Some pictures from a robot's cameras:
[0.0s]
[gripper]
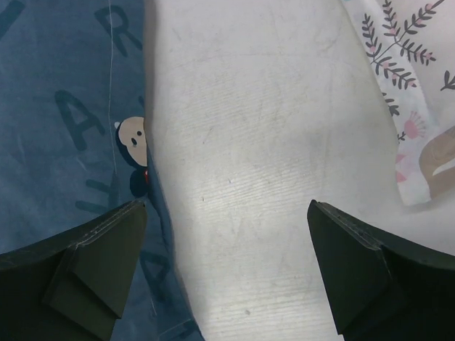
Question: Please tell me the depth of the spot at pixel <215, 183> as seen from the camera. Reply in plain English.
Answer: The depth is 33.4 cm.

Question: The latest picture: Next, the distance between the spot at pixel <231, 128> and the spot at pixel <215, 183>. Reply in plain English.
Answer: Around 6.7 cm, point to point.

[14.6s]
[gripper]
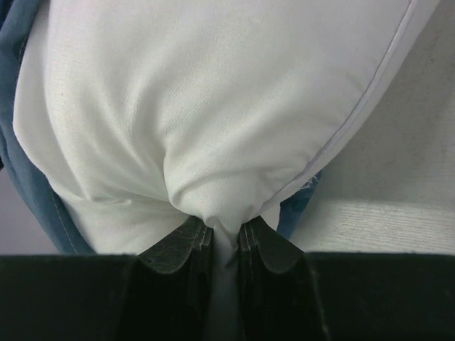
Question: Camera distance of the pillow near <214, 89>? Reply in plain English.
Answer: 12.6 cm.

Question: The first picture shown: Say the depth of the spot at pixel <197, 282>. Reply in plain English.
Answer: About 32.3 cm from the camera.

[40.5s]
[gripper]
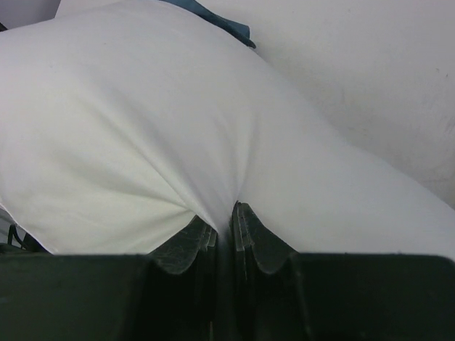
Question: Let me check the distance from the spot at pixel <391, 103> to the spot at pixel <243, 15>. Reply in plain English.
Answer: They're about 31.4 cm apart.

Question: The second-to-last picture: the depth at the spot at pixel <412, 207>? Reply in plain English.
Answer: Somewhere near 23.3 cm.

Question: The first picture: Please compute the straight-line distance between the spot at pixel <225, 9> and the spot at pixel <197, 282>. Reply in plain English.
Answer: Approximately 33.9 cm.

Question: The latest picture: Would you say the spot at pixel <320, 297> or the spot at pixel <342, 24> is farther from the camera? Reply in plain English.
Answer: My answer is the spot at pixel <342, 24>.

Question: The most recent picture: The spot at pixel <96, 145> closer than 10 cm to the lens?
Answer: No

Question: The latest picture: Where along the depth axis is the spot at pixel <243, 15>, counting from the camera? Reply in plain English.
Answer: Somewhere near 54.2 cm.

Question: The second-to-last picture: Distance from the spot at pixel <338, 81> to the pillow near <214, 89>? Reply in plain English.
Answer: approx 5.5 cm

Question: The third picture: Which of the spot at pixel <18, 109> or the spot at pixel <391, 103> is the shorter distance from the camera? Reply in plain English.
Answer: The spot at pixel <18, 109> is closer.

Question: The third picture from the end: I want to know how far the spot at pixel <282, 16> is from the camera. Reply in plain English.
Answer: Looks like 33.7 cm.

